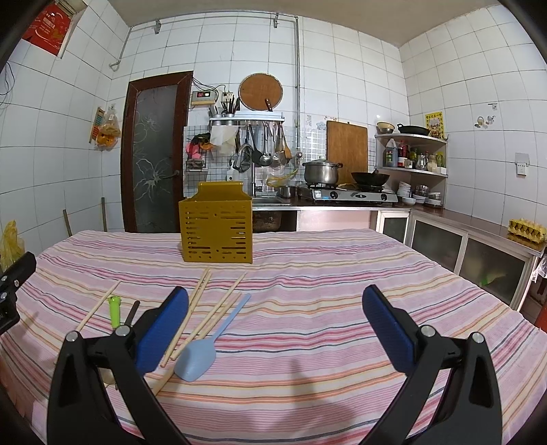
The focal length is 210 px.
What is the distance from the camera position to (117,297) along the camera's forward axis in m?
0.25

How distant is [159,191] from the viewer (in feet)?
5.34

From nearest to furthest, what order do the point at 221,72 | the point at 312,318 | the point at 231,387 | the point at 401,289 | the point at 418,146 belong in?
1. the point at 231,387
2. the point at 312,318
3. the point at 401,289
4. the point at 221,72
5. the point at 418,146

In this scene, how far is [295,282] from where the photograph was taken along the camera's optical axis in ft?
1.14

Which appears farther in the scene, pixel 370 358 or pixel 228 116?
pixel 228 116

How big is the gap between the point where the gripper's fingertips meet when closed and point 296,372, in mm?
118

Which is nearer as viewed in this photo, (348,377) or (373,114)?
(348,377)

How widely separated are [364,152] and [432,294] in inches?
71.49

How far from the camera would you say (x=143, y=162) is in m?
1.54

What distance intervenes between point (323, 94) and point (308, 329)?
196.0 cm

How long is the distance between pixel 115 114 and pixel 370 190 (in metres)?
2.34

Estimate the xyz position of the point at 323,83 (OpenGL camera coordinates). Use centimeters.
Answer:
(45.6, 131.4, -159.8)

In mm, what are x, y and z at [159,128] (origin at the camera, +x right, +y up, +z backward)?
(-999, 835, -1496)

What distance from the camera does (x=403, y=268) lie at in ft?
1.21

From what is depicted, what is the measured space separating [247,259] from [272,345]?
9.60 inches

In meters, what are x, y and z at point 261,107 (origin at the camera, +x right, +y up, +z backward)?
(-0.107, 0.974, -1.568)

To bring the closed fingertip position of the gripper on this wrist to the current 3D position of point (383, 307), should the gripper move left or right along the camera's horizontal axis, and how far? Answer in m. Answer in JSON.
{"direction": "right", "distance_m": 0.049}

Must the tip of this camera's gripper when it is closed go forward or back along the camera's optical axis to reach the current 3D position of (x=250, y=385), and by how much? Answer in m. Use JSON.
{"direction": "forward", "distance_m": 0.023}

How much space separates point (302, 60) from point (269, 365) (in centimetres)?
216.0

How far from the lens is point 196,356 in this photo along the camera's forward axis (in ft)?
0.57

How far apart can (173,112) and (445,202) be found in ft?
8.37

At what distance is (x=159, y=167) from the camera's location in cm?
157.9

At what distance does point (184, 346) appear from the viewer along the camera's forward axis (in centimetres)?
19.3

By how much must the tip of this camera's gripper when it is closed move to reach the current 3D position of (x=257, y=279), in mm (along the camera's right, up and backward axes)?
(-31, -59, -229)

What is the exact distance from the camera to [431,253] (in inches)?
47.00

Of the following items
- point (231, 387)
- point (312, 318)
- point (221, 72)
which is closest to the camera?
point (231, 387)
